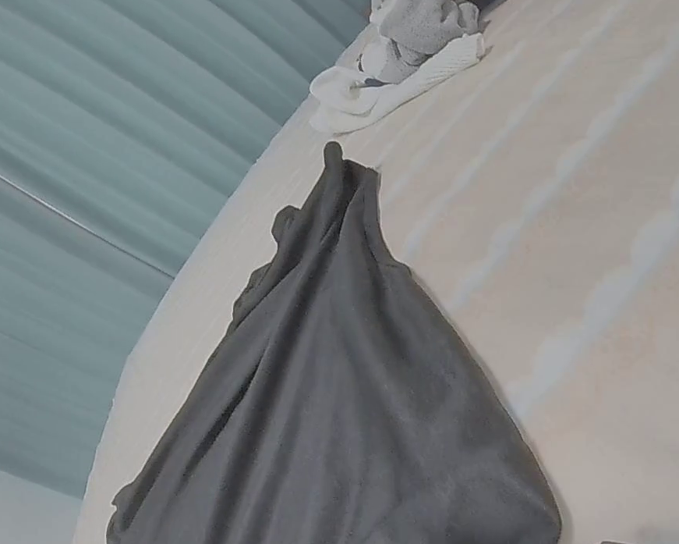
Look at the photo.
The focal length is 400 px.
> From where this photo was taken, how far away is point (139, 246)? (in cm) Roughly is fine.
169 cm.
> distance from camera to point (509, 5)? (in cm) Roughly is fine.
41 cm.
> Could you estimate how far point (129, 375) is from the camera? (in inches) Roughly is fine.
48 in.
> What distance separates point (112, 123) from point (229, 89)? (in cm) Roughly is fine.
47 cm.
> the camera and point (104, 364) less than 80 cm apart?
No.
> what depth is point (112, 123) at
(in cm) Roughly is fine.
149 cm.
